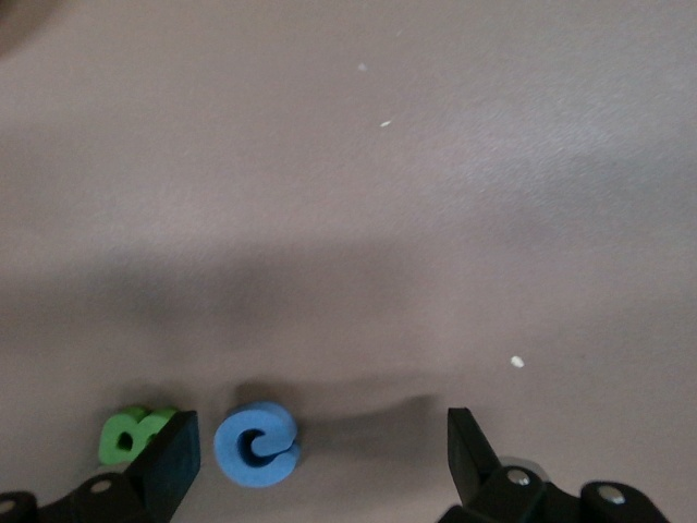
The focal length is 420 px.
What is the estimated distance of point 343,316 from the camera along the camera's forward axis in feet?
0.529

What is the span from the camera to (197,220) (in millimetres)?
161

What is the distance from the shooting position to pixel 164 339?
0.166m

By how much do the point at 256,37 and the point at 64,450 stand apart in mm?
182

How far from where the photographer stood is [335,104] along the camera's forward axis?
0.507ft

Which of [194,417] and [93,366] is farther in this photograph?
[93,366]

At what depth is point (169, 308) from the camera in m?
0.165

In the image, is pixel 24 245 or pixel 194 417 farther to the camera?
pixel 24 245

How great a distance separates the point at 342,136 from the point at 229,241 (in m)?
0.058

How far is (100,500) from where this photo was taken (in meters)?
0.098

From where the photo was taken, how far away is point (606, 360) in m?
0.157

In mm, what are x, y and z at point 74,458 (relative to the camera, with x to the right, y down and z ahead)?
(-115, 81, 173)

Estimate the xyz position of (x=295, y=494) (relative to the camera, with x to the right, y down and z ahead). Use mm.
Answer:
(-22, 93, 169)

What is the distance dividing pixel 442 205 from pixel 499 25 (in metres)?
0.067

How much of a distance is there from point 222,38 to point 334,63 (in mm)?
43

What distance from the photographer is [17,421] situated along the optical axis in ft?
0.567

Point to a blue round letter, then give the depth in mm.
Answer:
(257, 444), 160 mm
